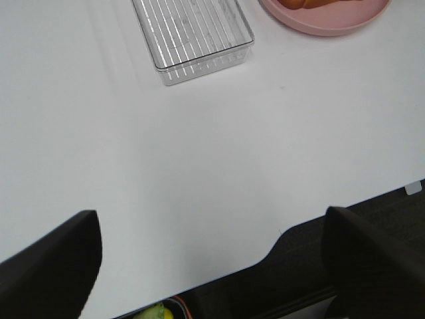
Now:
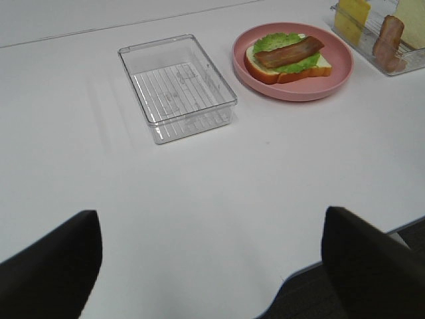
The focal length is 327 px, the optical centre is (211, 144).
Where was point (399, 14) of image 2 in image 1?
out of view
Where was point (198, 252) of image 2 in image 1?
[207, 205]
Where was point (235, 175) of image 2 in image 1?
[247, 125]
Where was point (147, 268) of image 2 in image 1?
[160, 218]
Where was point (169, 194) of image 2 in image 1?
[179, 144]
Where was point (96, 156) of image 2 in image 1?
[103, 97]
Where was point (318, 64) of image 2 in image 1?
out of view
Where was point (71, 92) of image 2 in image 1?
[68, 13]
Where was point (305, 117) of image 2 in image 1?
[329, 56]
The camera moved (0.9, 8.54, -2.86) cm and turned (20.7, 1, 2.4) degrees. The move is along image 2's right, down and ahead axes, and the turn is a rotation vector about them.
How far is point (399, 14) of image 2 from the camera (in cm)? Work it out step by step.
In image 1: out of view, so can't triangulate
Depth ≈ 64.6 cm
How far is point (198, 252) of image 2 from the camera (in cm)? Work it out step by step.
In image 1: (207, 205)
Lens distortion: small
With the camera's turn undone = (207, 205) rotated by (-20.7, -1, -2.4) degrees = (206, 343)
Shift in y = 343 - 252 = 91 px
Pixels from centre = 343 - 144 = 199 px
Depth = (focal length × move down - pixels from centre × move ahead) / shift = (327 × 8.54 - 199 × (-2.86)) / 91 = (2792.58 - (-569.14)) / 91 = 3361.72 / 91 = 36.9 cm
